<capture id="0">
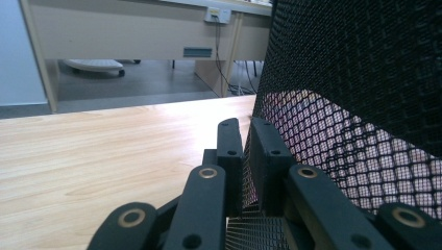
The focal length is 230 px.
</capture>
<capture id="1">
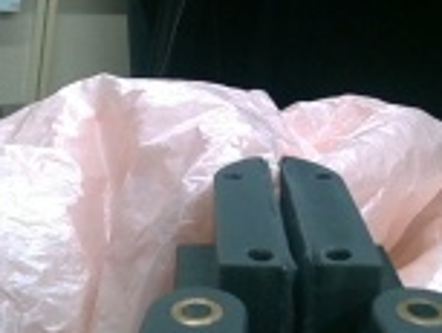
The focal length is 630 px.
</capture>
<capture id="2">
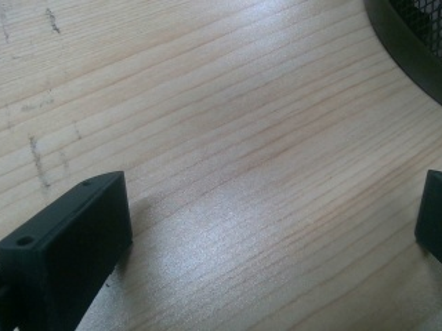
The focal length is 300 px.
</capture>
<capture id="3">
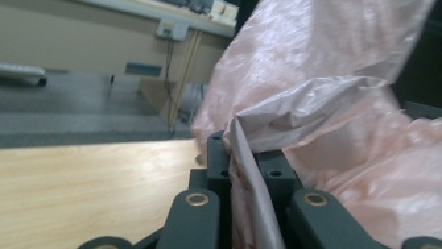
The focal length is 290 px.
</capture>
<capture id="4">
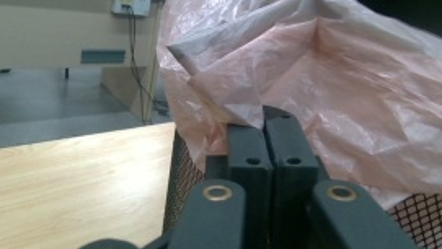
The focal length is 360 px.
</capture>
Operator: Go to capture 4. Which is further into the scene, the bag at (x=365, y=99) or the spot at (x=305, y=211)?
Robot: The bag at (x=365, y=99), it's more distant.
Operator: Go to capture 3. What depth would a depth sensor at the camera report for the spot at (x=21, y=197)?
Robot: 37.2 cm.
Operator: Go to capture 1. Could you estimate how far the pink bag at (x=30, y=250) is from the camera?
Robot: It's roughly 11.1 cm from the lens.
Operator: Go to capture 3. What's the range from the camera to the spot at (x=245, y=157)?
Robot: Around 8.5 cm.
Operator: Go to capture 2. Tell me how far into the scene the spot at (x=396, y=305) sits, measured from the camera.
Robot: Depth: 8.8 cm.
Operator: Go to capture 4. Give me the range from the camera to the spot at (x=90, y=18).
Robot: The camera is 152.4 cm from the spot at (x=90, y=18).
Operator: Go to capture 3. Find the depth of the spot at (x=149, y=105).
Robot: It's roughly 211.2 cm from the lens.
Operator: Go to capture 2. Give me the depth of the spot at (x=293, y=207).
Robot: Close to 10.3 cm.
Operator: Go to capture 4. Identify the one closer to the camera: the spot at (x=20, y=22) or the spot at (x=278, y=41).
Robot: The spot at (x=278, y=41) is the nearer one.
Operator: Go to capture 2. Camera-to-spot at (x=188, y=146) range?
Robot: Maybe 11.5 cm.
